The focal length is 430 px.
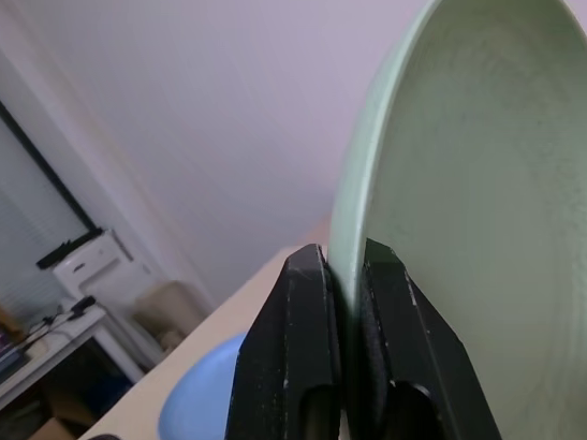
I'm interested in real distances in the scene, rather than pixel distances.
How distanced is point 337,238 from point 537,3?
0.403ft

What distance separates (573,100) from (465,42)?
7.4 cm

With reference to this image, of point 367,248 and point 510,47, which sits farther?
point 510,47

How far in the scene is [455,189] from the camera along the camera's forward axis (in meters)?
0.135

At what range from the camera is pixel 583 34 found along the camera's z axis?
0.159 meters

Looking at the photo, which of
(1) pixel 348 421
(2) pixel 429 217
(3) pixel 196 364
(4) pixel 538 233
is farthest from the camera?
(3) pixel 196 364

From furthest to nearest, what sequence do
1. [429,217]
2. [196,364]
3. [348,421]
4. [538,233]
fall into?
[196,364] → [538,233] → [429,217] → [348,421]

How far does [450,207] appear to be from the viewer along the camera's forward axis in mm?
132

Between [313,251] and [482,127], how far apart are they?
98 millimetres

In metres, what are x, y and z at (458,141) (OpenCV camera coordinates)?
(0.054, -0.026, 0.138)

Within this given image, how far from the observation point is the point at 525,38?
151 mm

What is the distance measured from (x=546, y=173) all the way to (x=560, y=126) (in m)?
0.021

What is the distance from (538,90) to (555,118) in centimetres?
1.7

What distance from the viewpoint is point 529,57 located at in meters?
0.157

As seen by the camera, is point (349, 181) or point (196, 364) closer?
point (349, 181)

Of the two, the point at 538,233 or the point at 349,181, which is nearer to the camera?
the point at 349,181

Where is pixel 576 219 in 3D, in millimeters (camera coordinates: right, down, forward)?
(125, 0, 186)

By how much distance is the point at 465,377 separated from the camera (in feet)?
0.202

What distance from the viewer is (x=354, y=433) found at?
0.229 feet

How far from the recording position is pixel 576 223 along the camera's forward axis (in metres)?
0.186

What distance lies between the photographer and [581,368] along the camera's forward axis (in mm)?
168

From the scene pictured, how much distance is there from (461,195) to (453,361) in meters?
0.086

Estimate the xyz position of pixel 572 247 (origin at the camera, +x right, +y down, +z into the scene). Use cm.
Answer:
(12.3, 1.2, 18.5)
